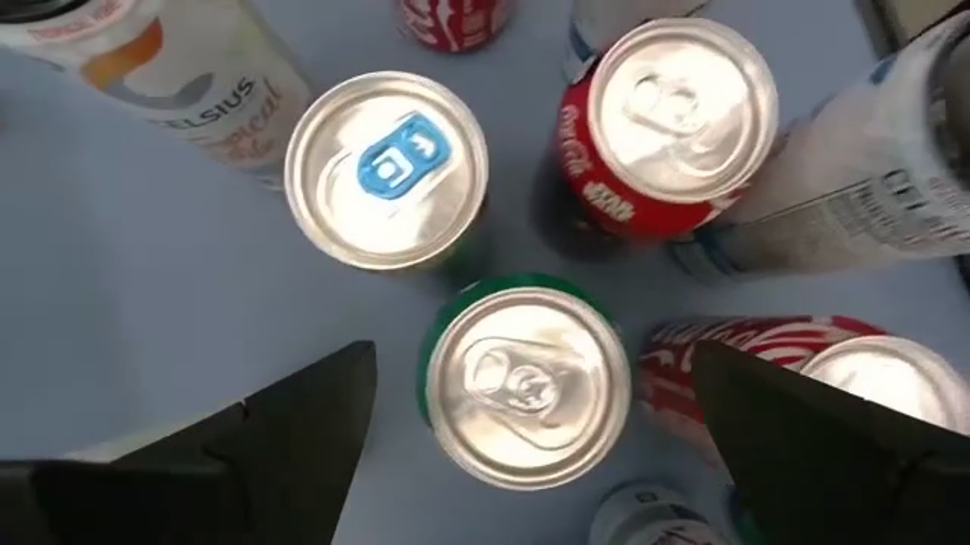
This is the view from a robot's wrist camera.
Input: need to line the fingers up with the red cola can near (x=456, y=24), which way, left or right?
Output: Left.
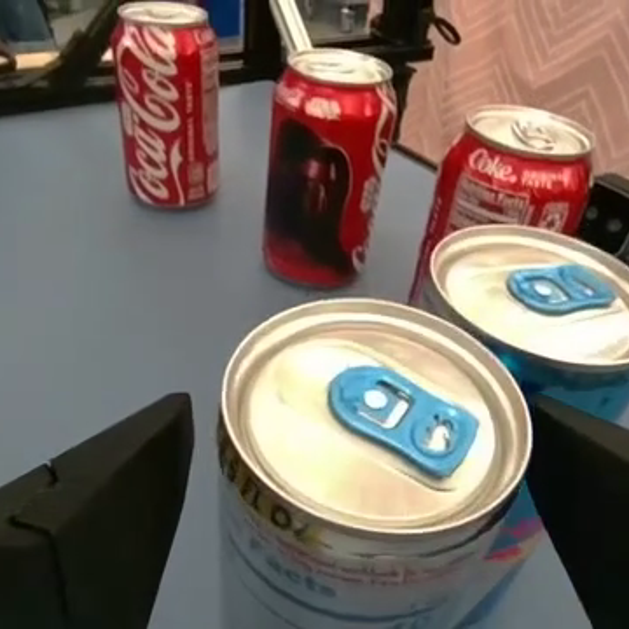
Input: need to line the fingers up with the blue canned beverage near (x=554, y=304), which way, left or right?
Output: Right.
